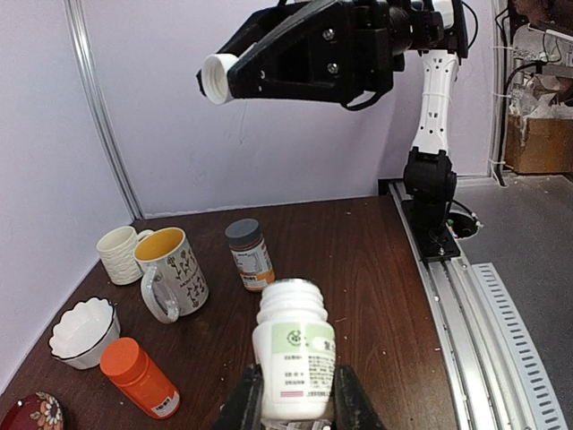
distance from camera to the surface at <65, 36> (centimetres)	53
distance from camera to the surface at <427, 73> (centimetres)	43
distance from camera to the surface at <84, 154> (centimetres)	64
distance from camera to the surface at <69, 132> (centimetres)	59
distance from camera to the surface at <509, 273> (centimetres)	39
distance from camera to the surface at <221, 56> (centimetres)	13
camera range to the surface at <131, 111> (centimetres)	69
